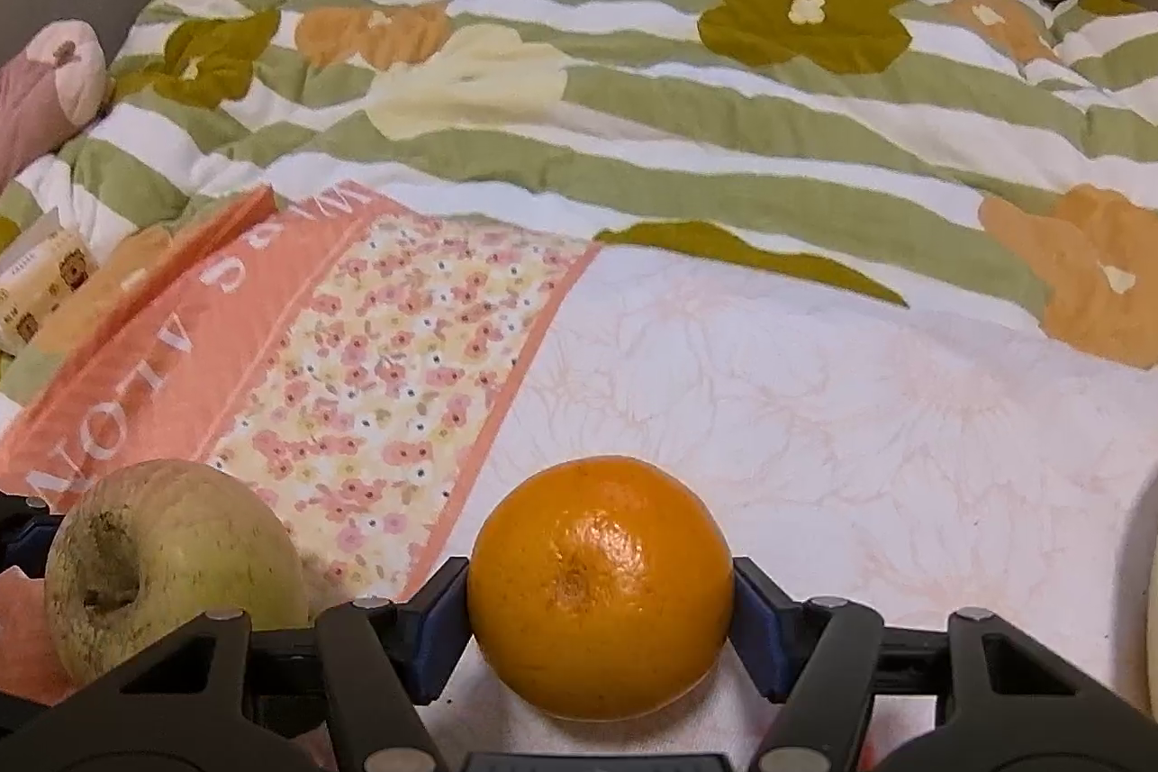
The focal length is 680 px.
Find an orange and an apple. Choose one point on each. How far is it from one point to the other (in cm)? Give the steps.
Orange: at (601, 571), depth ≈ 11.5 cm
Apple: at (167, 542), depth ≈ 12.3 cm
Difference in the image plane ≈ 9.4 cm
Depth difference = 12.3 - 11.5 = 0.8 cm
Total distance = sqrt(difference in the image plane^2 + depth difference^2) = sqrt(9.4^2 + 0.8^2) = 9.4 cm
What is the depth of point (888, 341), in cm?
22.4
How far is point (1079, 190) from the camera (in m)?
0.51
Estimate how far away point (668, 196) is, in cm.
56.9
